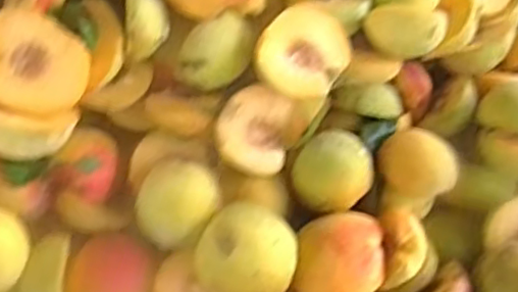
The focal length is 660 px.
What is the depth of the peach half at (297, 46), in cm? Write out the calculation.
Opposite edges: (330, 13), (275, 90)
Actual size ≈ 6.8 cm
Size in pixels = sqrt((330 - 275)^2 + (90 - 13)^2) = 95 px
Depth = focal length * actual size / size in pixels = 660 * 6.8 / 95 = 47.2 cm
